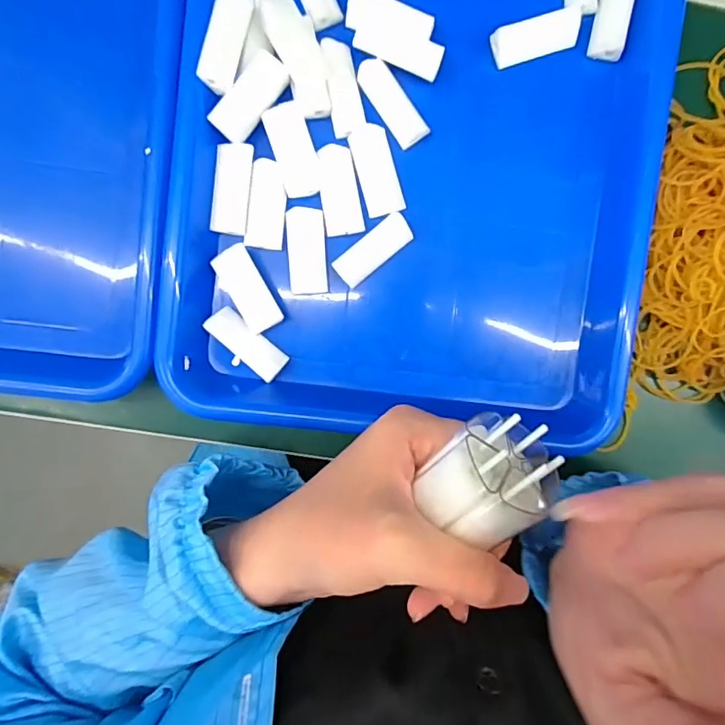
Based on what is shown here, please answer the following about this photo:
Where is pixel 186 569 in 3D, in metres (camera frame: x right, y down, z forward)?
(-0.070, 0.082, 0.202)

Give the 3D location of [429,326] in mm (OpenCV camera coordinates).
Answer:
(40, -22, 275)

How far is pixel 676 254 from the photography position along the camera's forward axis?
9.98 inches

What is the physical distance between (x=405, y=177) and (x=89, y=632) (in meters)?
0.278

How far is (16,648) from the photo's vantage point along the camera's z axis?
26.9cm

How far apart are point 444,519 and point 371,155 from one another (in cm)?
19.4

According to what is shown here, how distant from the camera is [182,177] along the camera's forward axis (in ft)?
0.801

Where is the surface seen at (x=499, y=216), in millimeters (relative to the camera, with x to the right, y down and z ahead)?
(80, -85, 270)

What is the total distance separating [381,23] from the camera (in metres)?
0.243

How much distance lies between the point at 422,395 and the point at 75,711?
24.0cm

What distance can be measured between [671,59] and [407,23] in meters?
0.139

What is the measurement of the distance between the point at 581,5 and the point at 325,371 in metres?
0.241

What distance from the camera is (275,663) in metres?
0.185

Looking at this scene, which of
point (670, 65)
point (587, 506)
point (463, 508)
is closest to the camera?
point (587, 506)

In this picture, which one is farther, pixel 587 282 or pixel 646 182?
pixel 587 282

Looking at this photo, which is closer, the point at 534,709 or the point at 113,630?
the point at 534,709

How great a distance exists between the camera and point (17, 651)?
0.269m

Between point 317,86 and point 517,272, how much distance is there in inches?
5.86

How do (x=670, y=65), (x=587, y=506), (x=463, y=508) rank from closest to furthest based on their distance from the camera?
(x=587, y=506) → (x=463, y=508) → (x=670, y=65)

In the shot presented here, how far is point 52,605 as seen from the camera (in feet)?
0.847

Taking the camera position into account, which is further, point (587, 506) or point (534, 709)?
point (534, 709)

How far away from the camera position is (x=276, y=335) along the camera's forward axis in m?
0.270

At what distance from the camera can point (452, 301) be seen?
0.271m
